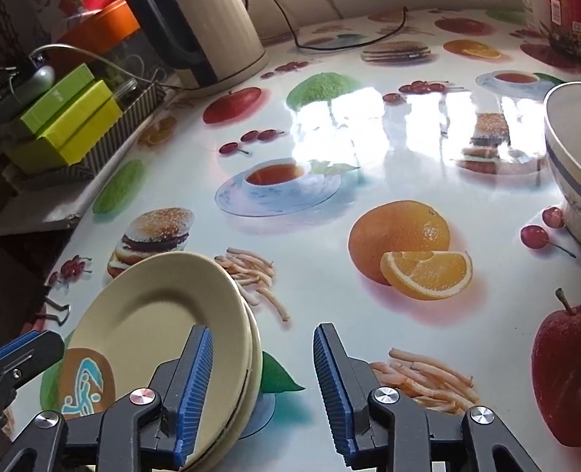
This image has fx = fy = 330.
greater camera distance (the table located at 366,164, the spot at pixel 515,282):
the table located at 366,164
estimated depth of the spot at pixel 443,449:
6.3 centimeters
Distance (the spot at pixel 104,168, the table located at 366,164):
39.5 centimeters
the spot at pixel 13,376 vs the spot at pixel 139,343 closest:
the spot at pixel 13,376
